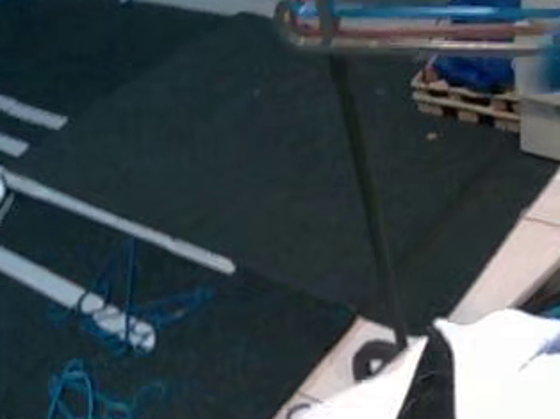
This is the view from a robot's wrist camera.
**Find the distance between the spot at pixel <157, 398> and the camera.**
1.14 m

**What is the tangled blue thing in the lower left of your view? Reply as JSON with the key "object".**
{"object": "cord"}

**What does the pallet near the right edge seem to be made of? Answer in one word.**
Wood

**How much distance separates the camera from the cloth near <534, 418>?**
0.07 m

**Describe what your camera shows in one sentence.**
A dark floor covering with pale strips and tangled blue cord on the left, a dark pole standing right of centre, a pallet with something blue on it at the upper right, and white material at the lower right.

